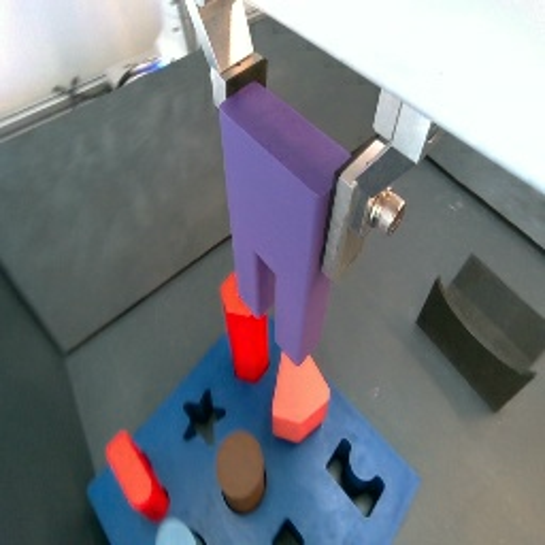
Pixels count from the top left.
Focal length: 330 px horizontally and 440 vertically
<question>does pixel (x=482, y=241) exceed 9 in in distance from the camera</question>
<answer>yes</answer>
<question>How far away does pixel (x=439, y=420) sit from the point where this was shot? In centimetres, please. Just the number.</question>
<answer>39.0</answer>
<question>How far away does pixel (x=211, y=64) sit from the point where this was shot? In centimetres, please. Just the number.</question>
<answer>13.6</answer>
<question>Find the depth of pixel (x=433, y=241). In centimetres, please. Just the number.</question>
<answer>51.9</answer>
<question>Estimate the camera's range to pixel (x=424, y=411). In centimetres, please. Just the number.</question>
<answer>39.6</answer>
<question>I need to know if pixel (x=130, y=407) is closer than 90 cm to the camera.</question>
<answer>yes</answer>
